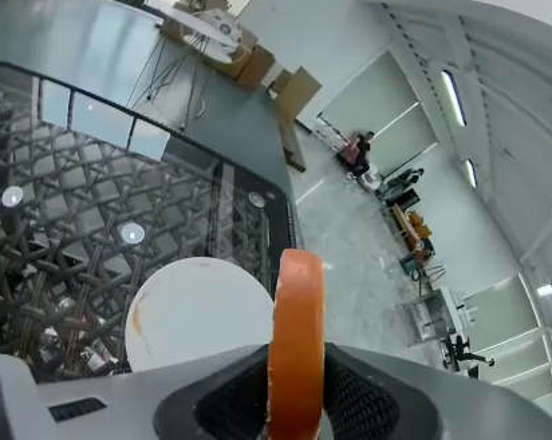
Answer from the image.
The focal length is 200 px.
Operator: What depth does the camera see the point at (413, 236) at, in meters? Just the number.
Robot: 5.07
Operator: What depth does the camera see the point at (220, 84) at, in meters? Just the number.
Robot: 2.42
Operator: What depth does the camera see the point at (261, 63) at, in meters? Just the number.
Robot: 2.67
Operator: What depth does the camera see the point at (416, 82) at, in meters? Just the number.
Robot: 3.61
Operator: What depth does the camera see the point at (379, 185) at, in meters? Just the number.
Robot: 5.45
